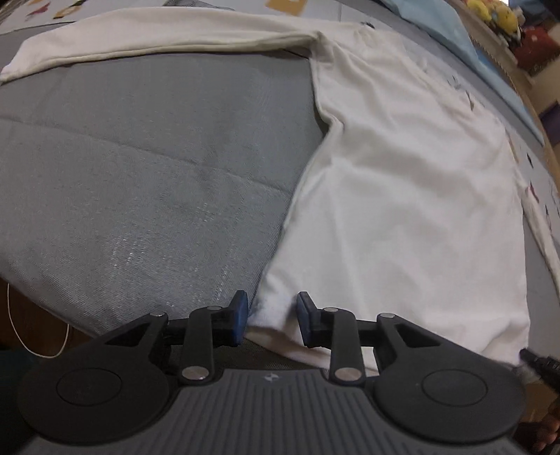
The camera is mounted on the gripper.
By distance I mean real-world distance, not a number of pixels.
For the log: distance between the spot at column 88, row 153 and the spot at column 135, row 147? Best guess: 4.4 centimeters.
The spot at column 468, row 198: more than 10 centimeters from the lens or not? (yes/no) Yes
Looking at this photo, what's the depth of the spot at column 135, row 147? Roughly 17.9 centimeters.
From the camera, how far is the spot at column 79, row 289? It's about 14.0 centimeters away.
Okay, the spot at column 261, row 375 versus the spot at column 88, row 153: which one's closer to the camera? The spot at column 261, row 375, by the look of it.
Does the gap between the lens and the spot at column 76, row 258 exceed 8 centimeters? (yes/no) Yes
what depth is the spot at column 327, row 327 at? It's roughly 9.9 centimeters from the lens.
